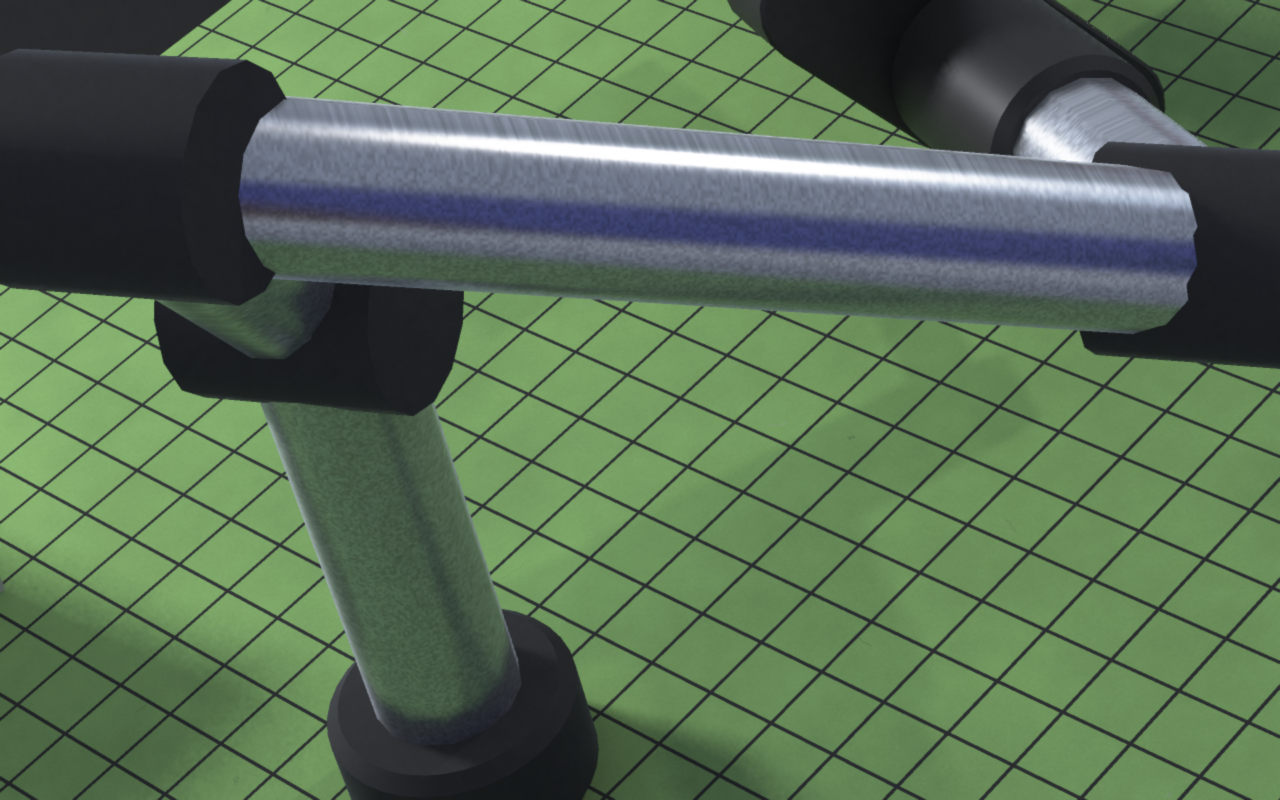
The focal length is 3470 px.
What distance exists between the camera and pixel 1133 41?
112.4cm

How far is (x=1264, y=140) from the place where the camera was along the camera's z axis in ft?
3.519

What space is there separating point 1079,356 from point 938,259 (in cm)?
23.4

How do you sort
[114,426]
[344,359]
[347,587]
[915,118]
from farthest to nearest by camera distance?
1. [114,426]
2. [915,118]
3. [347,587]
4. [344,359]

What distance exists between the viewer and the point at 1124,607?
93.8 cm

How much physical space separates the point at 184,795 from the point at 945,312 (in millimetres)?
281

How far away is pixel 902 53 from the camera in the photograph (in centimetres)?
93.3

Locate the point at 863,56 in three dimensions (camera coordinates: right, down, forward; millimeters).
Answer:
(60, -93, 937)

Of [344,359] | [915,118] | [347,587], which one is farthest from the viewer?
[915,118]

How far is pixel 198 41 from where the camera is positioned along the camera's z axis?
1.235 meters

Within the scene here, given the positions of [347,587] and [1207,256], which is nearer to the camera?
[1207,256]

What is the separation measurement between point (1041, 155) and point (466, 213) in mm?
187

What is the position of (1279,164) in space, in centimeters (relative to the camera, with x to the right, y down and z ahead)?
(15.0, -5.5, 81.6)

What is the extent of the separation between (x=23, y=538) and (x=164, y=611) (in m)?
0.064

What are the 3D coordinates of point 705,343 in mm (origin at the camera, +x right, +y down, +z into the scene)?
(20, -17, 1055)

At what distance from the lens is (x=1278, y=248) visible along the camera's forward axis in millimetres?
804

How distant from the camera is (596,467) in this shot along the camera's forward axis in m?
1.023

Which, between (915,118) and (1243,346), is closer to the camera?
(1243,346)

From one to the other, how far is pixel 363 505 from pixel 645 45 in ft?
1.210

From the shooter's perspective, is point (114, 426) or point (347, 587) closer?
point (347, 587)

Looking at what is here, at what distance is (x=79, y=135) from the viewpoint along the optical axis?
722 mm

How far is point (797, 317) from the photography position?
3.463 feet

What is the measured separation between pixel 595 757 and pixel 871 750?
0.242ft
